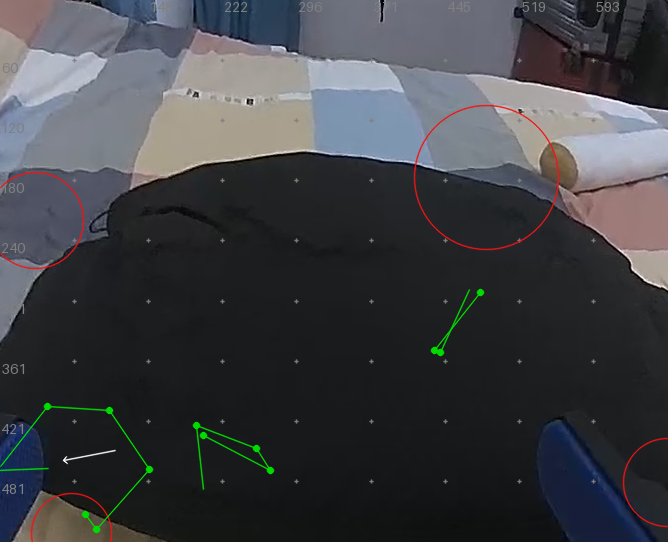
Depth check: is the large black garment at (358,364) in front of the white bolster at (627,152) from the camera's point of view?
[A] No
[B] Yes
[B] Yes
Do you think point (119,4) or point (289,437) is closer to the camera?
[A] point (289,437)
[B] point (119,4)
[A] point (289,437)
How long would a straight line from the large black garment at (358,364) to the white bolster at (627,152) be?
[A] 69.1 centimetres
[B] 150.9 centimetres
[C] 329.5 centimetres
[A] 69.1 centimetres
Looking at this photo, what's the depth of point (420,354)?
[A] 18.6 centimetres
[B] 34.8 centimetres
[B] 34.8 centimetres
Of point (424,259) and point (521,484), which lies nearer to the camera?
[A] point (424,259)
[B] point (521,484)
[B] point (521,484)
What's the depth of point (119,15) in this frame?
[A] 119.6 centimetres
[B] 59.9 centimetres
[A] 119.6 centimetres
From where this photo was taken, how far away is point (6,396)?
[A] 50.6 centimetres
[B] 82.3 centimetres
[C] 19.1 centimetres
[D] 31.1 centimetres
[D] 31.1 centimetres
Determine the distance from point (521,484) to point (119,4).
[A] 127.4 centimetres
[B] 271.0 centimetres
[A] 127.4 centimetres
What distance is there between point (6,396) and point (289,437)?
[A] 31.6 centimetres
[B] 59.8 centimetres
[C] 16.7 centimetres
[C] 16.7 centimetres
